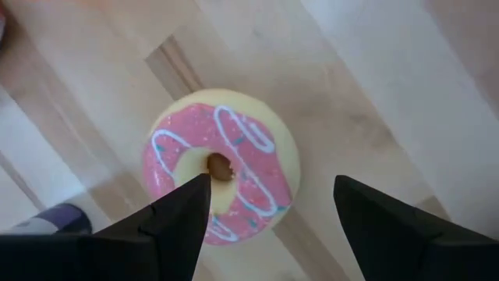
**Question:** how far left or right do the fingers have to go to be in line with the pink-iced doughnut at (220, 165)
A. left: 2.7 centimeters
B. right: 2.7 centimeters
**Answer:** A

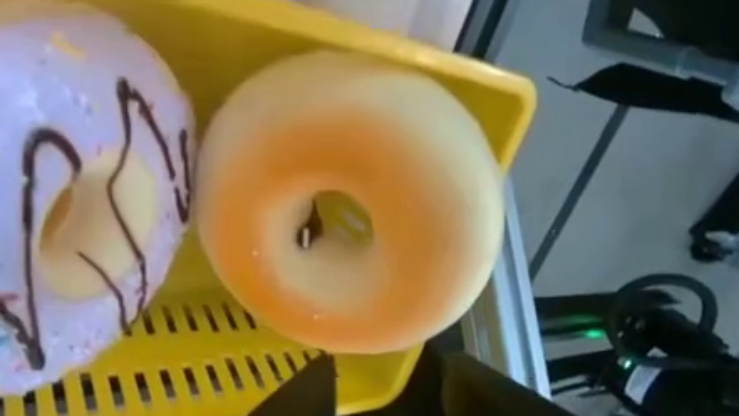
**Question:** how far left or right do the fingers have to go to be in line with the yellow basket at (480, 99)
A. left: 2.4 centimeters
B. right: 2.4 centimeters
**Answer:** B

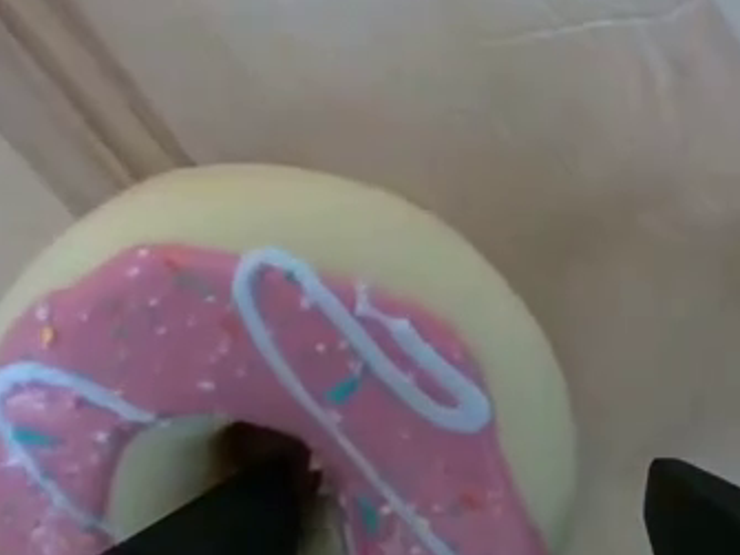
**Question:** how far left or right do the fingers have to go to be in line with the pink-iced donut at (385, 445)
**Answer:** left: 1.3 centimeters

